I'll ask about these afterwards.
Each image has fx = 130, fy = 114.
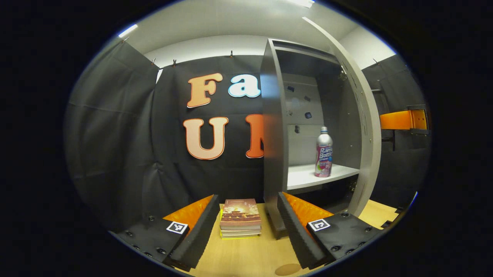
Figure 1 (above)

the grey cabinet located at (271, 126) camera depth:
45.0 cm.
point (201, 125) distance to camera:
76.0 cm.
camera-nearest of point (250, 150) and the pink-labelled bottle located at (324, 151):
The pink-labelled bottle located at (324, 151).
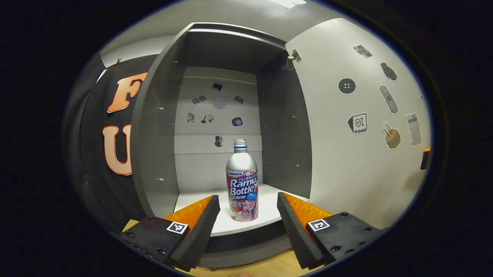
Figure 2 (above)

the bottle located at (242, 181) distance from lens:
21.2 cm.
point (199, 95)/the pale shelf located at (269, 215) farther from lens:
Point (199, 95).
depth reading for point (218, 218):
22.0 cm.
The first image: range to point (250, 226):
37.1 cm.
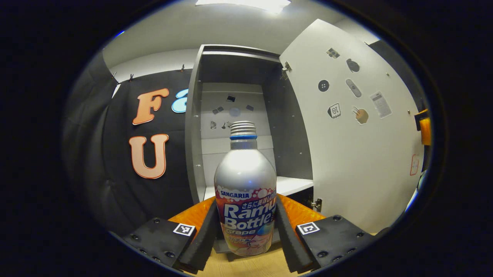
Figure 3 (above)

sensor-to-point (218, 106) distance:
59.5 cm.
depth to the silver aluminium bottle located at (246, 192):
8.6 cm.
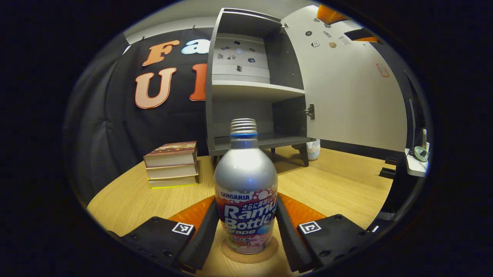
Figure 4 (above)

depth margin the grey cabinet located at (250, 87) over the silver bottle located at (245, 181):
23.7 cm.
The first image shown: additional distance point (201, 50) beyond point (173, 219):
75.7 cm.
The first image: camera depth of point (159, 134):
72.3 cm.
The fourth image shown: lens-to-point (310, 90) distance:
36.0 cm.
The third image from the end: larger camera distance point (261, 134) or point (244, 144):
Point (261, 134).
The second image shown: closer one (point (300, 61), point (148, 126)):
Point (148, 126).
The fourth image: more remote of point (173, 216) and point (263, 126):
Point (263, 126).
